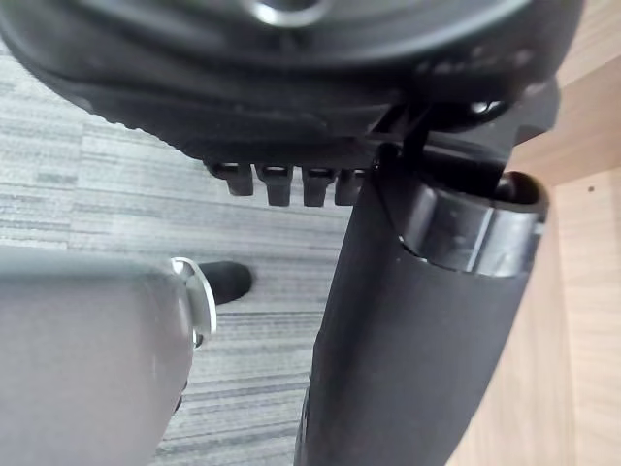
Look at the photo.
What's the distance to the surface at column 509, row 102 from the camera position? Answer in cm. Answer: From where the picture was taken, the surface at column 509, row 102 is about 4.7 centimetres away.
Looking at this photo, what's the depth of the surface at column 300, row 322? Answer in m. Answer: The range from the camera to the surface at column 300, row 322 is 0.523 metres.
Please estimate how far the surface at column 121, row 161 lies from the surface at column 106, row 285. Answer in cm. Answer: Going straight from the surface at column 121, row 161 to the surface at column 106, row 285 covers 46.0 centimetres.
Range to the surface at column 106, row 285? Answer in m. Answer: The surface at column 106, row 285 sits 0.096 metres from the camera.
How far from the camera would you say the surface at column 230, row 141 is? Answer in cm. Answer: From the viewpoint of this photo, the surface at column 230, row 141 is 6.5 centimetres away.
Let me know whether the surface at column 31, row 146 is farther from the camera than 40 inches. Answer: No.
